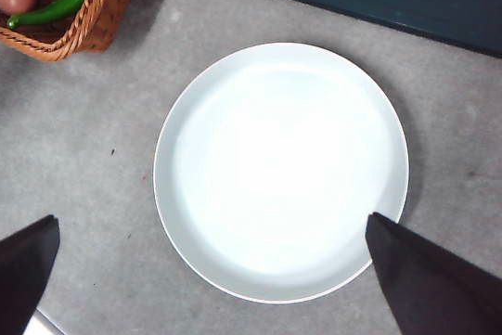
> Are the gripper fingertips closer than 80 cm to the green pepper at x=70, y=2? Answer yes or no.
yes
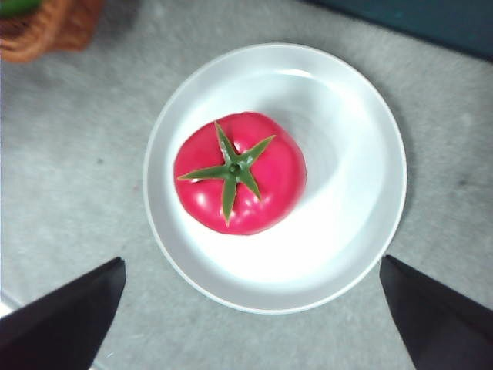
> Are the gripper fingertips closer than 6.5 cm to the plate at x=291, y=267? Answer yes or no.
no
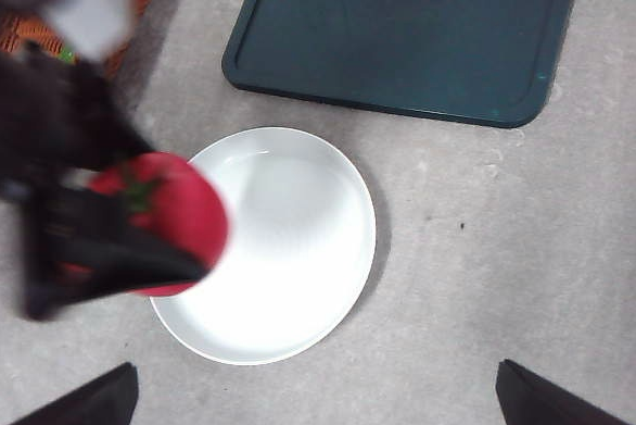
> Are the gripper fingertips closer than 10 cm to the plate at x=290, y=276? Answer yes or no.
no
